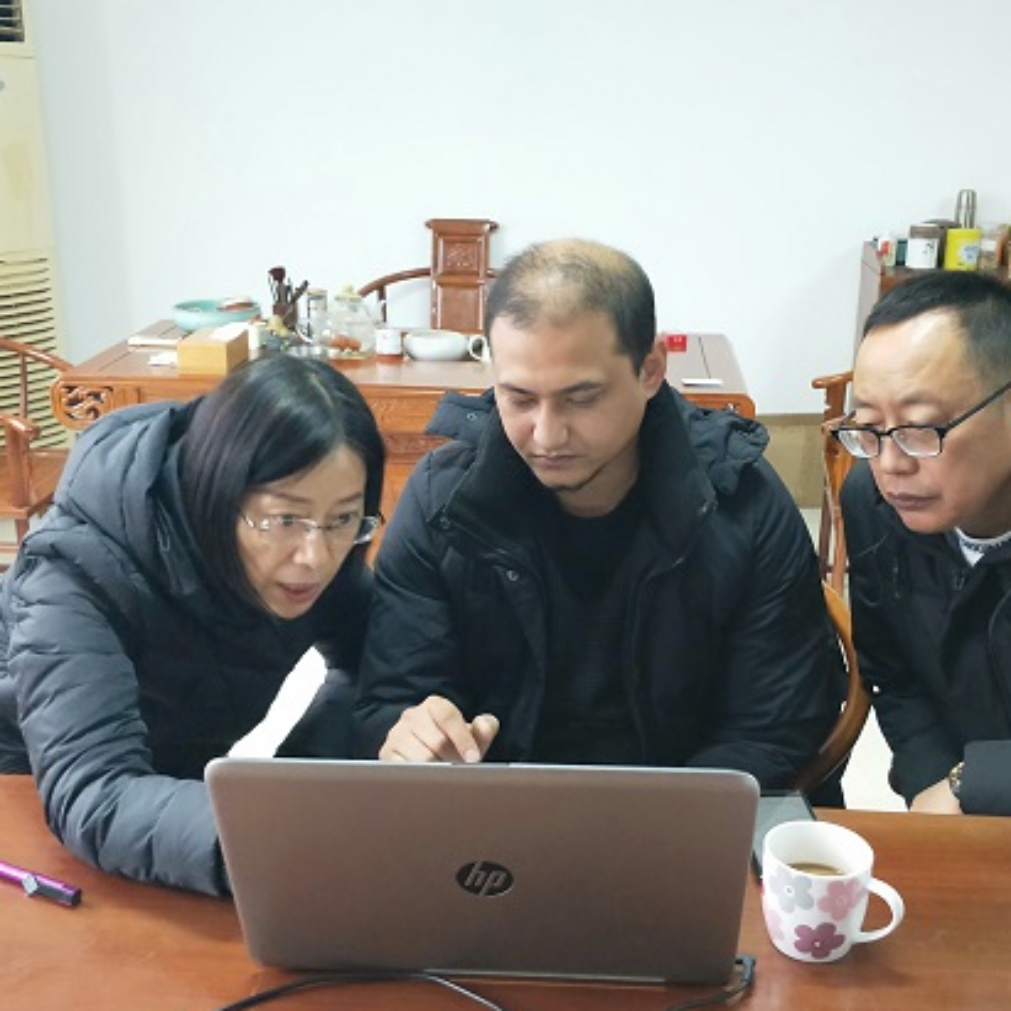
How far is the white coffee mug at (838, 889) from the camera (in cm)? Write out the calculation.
Endpoints: (760, 902), (904, 902)
True size ≈ 11.1 cm
Apparent size = 904 - 760 = 144 px
Focal length ≈ 1230 px
Distance from the camera = focal length × true size / apparent size = 1230 × 11.1 / 144 = 94.8 cm
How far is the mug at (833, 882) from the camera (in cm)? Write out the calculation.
Endpoints: (761, 902), (904, 902)
True size ≈ 11.0 cm
Apparent size = 904 - 761 = 143 px
Distance from the camera = focal length × true size / apparent size = 1230 × 11.0 / 143 = 94.6 cm
